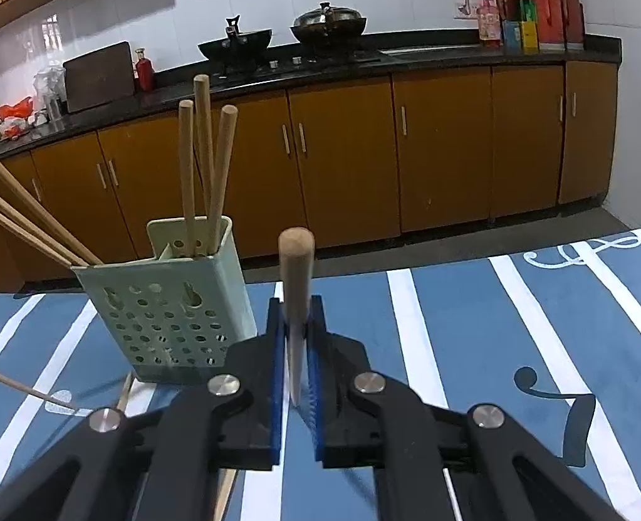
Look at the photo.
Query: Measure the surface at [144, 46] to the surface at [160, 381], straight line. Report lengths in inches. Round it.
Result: 73 in.
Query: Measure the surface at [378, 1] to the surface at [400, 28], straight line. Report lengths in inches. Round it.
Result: 7 in.
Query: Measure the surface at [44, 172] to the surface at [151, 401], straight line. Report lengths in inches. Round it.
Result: 59 in.
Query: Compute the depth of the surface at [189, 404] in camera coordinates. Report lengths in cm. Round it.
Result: 7 cm.
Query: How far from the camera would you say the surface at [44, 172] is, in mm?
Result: 1301 mm.
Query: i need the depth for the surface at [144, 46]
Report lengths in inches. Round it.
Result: 61 in.
